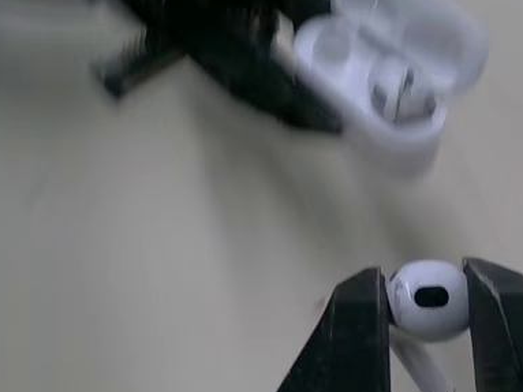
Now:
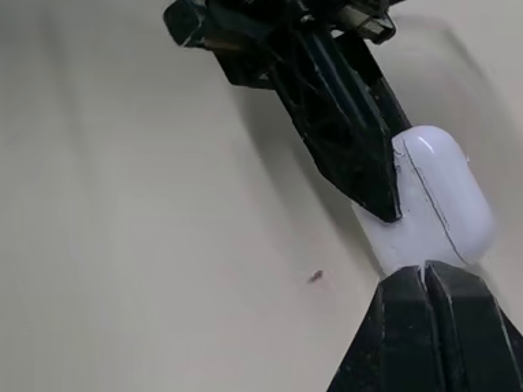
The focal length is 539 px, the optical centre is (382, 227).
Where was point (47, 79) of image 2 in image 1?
[96, 136]
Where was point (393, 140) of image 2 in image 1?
moved
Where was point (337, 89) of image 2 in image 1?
moved
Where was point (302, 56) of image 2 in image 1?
moved
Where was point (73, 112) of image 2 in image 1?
[115, 165]
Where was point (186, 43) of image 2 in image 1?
moved
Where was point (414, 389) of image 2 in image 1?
on the gripper
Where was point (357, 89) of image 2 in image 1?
moved
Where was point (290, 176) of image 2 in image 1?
[292, 225]
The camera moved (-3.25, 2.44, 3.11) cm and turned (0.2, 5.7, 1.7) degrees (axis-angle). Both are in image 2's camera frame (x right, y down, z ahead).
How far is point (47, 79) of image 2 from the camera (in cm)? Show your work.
Match in image 1: (96, 136)
Lens distortion: small
With the camera's turn undone = (96, 136) rotated by (-0.2, -5.7, -1.7) degrees = (21, 142)
Parallax in y = 142 - 79 = 63 px
Pixels from centre = 142 - 227 = -85 px
Depth = (focal length * move down - pixels from centre * move ahead) / parallax = (539 * 2.44 - (-85) * 3.11) / 63 = (1315.16 - (-264.35)) / 63 = 1579.51 / 63 = 25.1 cm
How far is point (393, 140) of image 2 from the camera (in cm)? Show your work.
Match in image 1: it moved, so can't triangulate
Depth by eye: about 17.5 cm
